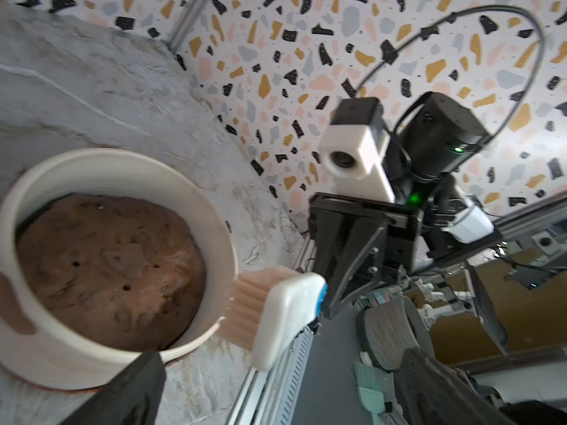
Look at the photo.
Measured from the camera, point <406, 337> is 72.5 cm away.
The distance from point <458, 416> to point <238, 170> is 70.4 cm.
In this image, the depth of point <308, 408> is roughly 50.6 cm.
